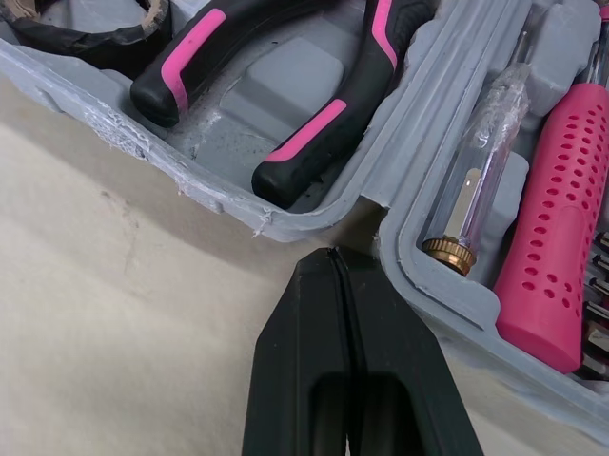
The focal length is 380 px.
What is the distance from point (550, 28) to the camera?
0.133 m

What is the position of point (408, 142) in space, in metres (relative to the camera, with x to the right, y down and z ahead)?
(0.028, -0.023, 0.097)

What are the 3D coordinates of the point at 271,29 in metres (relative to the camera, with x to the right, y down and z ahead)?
(-0.010, -0.063, 0.117)

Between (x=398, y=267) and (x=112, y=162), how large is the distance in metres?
0.081

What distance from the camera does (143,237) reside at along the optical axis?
99 millimetres

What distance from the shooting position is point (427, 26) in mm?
119

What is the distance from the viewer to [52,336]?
0.287 feet

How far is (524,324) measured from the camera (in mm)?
82

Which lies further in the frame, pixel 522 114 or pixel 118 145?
pixel 522 114

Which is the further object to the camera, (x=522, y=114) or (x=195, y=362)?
(x=522, y=114)

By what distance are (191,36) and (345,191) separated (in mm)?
56

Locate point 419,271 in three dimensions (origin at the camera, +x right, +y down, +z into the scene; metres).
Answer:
(0.026, 0.010, 0.084)

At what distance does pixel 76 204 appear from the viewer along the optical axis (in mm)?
100

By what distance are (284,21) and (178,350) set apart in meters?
0.103

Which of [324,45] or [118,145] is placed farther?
[324,45]

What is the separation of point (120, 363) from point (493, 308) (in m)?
0.088

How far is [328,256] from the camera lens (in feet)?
0.296

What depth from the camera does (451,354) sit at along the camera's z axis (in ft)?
0.296

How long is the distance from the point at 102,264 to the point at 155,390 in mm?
35

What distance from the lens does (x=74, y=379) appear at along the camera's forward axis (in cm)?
8.5

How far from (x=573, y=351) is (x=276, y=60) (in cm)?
10.9
